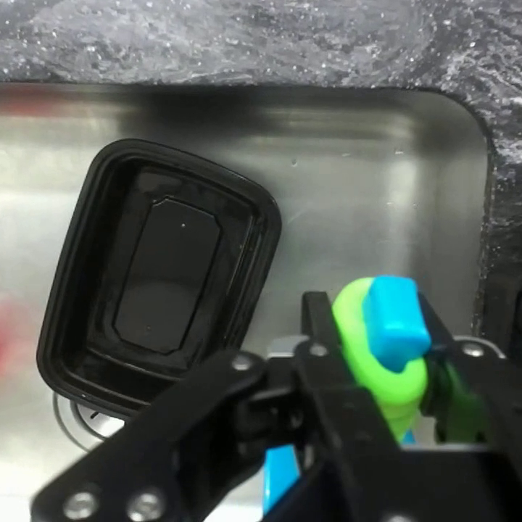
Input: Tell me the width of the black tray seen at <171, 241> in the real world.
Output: I'd put it at 6.2 inches.
